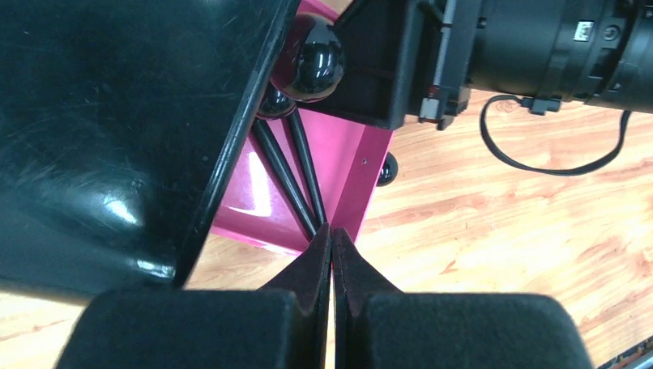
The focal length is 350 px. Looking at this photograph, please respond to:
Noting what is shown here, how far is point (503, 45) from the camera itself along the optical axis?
5.85 inches

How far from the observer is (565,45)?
139 mm

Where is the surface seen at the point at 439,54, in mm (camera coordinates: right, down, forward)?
(49, -56, 150)

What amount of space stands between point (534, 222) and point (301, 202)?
0.29 m

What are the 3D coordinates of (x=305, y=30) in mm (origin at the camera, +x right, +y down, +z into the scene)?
(-8, -59, 135)

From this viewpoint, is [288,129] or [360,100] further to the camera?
[288,129]

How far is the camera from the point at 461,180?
13.79 inches

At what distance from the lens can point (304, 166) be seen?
270 millimetres

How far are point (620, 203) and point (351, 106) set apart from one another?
1.592ft

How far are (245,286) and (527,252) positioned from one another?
0.32 m

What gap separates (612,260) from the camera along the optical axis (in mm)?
455

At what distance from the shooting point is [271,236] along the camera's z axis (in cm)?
26.6

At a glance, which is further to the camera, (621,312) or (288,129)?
(621,312)

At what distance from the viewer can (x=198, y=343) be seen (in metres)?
0.03

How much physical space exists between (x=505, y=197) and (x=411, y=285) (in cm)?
14.8

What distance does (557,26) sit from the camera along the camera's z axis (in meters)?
0.14

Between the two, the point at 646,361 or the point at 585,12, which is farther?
the point at 646,361

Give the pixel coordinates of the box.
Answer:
[108, 112]
